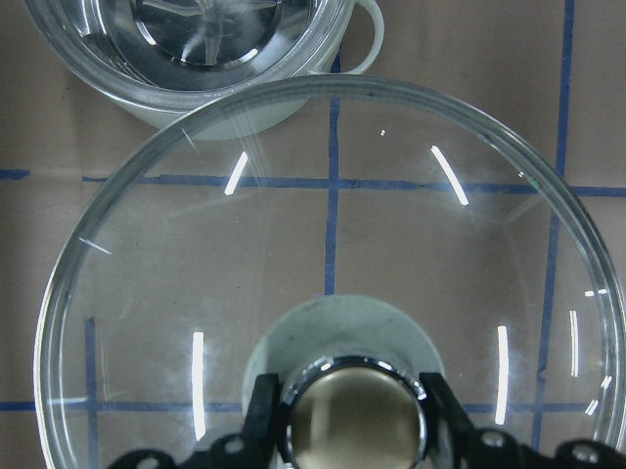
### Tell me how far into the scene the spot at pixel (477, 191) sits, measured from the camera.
Seen from the camera, the spot at pixel (477, 191) lies at a depth of 47.6 centimetres.

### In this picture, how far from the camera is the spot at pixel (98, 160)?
The spot at pixel (98, 160) sits 45.5 centimetres from the camera.

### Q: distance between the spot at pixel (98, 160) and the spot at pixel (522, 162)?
The straight-line distance between the spot at pixel (98, 160) and the spot at pixel (522, 162) is 40.3 centimetres.

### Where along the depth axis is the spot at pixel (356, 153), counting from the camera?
The spot at pixel (356, 153) lies at roughly 46.4 centimetres from the camera.

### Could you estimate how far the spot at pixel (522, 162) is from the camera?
Measured from the camera, the spot at pixel (522, 162) is 19.8 centimetres away.

